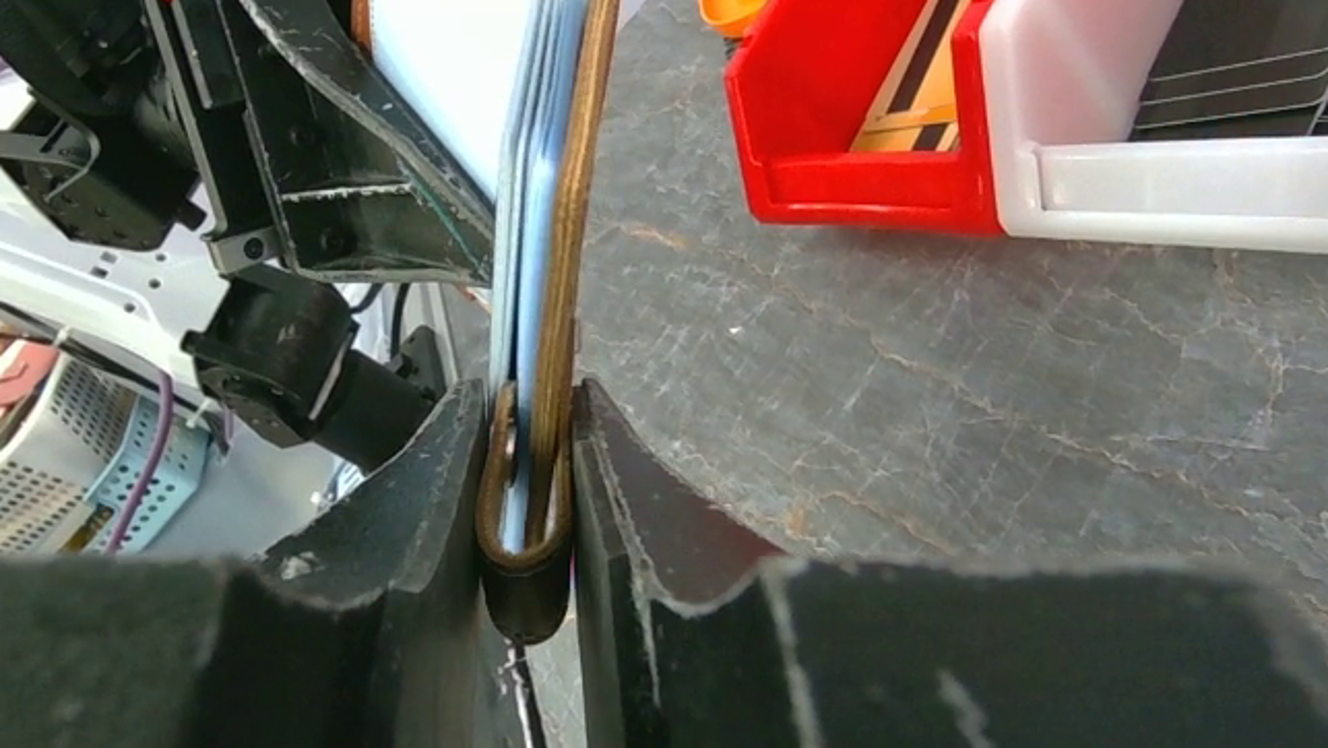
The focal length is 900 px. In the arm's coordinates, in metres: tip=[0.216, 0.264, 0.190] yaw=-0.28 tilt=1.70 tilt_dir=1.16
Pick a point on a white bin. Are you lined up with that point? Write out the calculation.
White bin: pixel (1304, 193)
Spot straight below the gripper: (1015, 736)
Offset right in the picture ≈ 0.127 m
Offset up in the picture ≈ 0.078 m
Picture right, in the arm's axes = (cos(yaw), sin(yaw)) = (cos(-0.28), sin(-0.28)) = (0.961, -0.276)
Picture up, in the arm's axes = (-sin(yaw), cos(yaw)) = (0.276, 0.961)
Move = offset right × picture right + offset up × picture up = 0.127 × (0.961, -0.276) + 0.078 × (0.276, 0.961) = (0.144, 0.040) m
Target = tip + move = (0.216, 0.264) + (0.144, 0.040) = (0.360, 0.304) m
Distance to move = √(0.144² + 0.040²) = 0.149 m
Lined up (within 0.02 m)? 0.149 ≥ 0.02, so no
